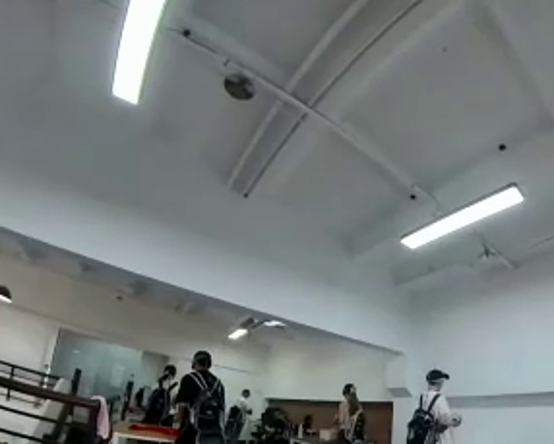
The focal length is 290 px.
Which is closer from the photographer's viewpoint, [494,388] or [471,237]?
[494,388]

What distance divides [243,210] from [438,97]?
2396 millimetres

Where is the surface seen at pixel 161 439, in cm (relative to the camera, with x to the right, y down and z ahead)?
(-138.6, 206.4, 262.3)

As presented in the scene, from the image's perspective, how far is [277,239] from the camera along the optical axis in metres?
3.755

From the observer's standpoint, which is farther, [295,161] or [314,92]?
[295,161]

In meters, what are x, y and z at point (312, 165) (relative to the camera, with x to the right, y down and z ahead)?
(0.366, -0.610, 3.337)

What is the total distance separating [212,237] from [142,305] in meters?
4.770

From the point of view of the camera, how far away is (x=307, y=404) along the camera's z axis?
5.831 meters

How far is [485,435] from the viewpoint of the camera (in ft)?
7.064

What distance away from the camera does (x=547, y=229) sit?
2544 millimetres

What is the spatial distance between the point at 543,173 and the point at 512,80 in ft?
3.405

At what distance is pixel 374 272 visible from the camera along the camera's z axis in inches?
165.98

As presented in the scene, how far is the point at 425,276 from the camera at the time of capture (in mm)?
3823

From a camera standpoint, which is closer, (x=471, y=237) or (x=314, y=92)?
(x=314, y=92)

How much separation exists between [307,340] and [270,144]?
15.962 ft

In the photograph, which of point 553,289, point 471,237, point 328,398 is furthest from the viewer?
point 328,398

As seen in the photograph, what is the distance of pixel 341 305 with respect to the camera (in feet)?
12.106

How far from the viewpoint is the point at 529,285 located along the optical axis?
260.8cm

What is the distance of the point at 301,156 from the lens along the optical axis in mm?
3124

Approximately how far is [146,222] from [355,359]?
168.14 inches

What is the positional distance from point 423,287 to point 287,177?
8.790 feet

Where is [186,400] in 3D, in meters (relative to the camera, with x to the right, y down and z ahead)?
(-1.100, 1.794, 2.911)

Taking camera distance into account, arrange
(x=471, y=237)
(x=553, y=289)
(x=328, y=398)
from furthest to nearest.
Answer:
(x=328, y=398) > (x=471, y=237) > (x=553, y=289)
